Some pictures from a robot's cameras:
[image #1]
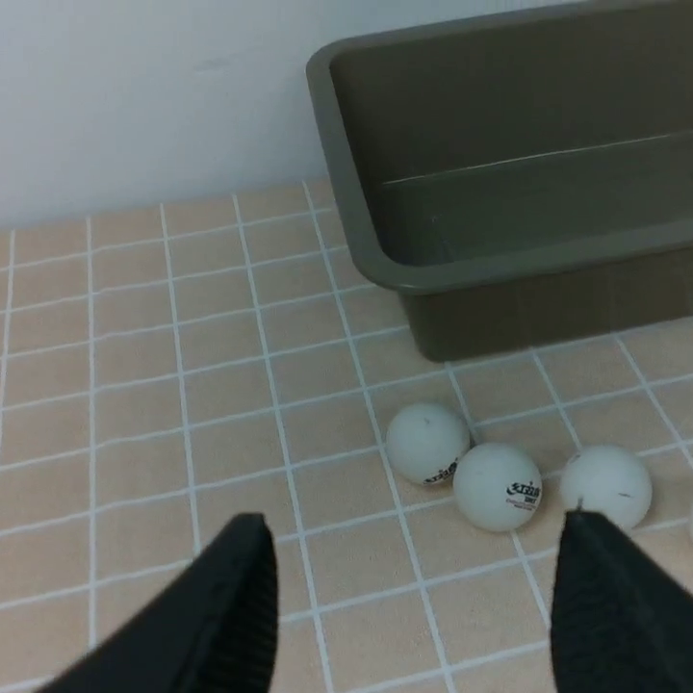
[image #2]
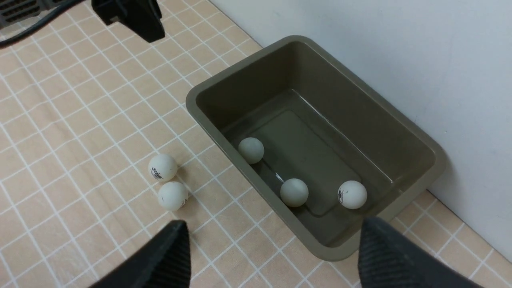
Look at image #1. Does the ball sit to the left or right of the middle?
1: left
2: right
2
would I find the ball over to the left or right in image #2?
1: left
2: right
2
